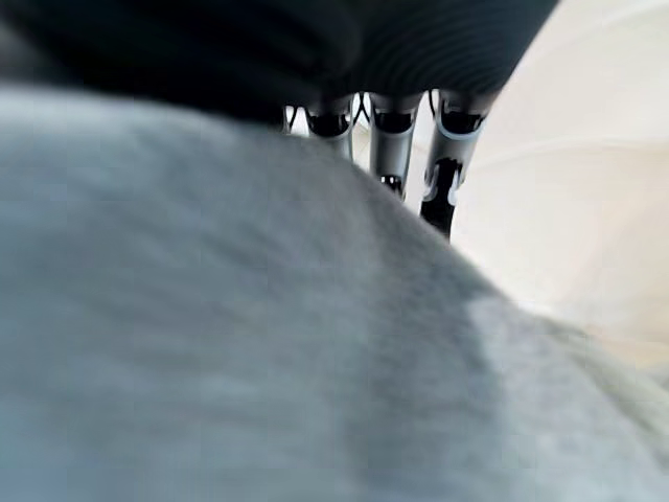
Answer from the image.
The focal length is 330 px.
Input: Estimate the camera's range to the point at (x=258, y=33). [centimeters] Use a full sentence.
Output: In camera coordinates, the point at (x=258, y=33) has a depth of 5.0 centimeters.
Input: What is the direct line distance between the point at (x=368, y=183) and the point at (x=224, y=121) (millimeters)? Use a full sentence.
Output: From the point at (x=368, y=183) to the point at (x=224, y=121) it is 57 millimeters.
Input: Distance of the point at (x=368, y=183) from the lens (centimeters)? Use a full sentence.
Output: From where the picture was taken, the point at (x=368, y=183) is about 10.7 centimeters away.
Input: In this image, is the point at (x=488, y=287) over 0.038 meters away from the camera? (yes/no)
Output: Yes
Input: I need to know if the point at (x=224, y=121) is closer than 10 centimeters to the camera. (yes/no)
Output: Yes
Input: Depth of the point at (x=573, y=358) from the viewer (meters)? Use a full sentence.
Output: The point at (x=573, y=358) sits 0.061 meters from the camera.
